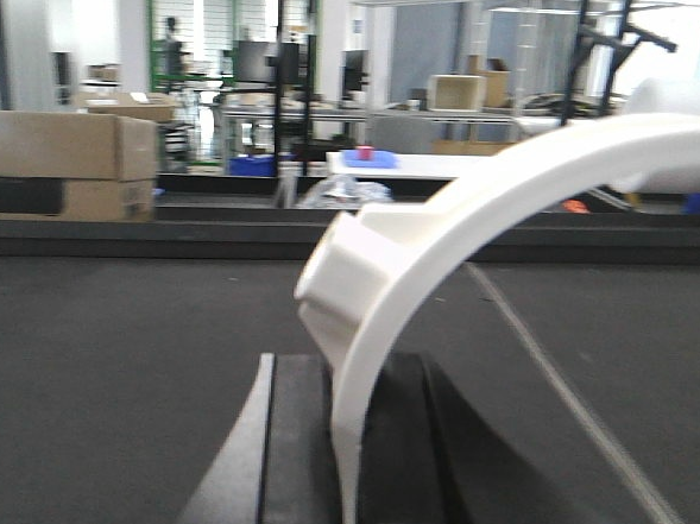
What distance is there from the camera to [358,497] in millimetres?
77

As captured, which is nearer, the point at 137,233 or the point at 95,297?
the point at 95,297

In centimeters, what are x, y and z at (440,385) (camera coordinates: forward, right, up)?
(9.8, 1.5, -2.0)

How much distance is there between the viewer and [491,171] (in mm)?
95

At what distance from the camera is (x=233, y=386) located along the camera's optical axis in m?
0.78

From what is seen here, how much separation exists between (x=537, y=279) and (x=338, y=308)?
3.752 ft

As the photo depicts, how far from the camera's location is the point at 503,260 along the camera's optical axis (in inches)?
50.59

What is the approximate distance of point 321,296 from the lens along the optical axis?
0.292 ft

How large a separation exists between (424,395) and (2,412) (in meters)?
0.76

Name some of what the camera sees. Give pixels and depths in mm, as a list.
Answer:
- white curved PVC pipe [441, 245]: 86 mm

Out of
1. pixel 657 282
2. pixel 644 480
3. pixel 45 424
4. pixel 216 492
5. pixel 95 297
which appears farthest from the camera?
pixel 657 282

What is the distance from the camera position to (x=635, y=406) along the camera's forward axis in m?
0.76

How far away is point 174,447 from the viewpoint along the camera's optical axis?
659mm

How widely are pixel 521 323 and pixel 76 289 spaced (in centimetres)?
77.5

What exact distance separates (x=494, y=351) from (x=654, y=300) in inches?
15.59

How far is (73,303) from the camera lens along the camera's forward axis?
1.00m

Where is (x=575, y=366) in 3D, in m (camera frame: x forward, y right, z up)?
(0.851, 0.320, -0.148)

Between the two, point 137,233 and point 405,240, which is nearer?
point 405,240
